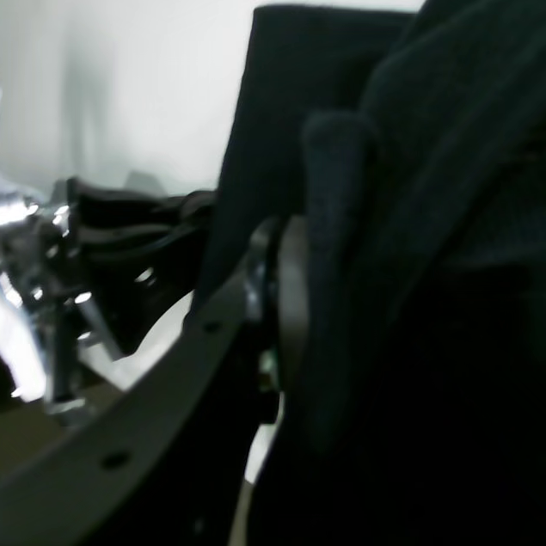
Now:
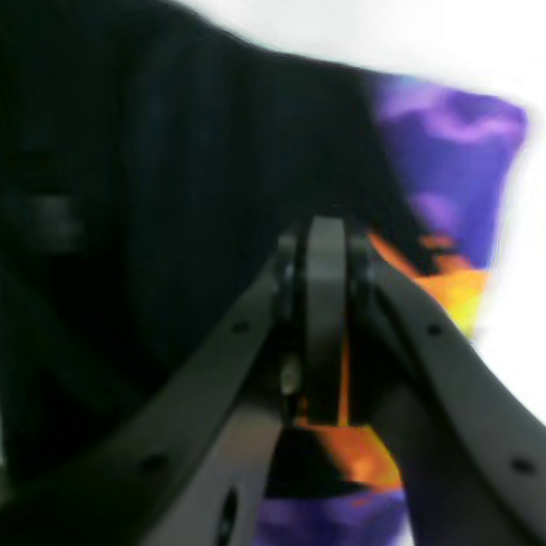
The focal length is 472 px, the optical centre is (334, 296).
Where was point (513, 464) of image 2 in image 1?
on the gripper
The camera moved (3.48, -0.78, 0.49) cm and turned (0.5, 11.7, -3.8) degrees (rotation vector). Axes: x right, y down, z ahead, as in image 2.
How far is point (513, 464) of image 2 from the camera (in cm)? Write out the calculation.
Same point in image 1: it moves with the camera, so can't triangulate
Depth ~ 5.8 cm
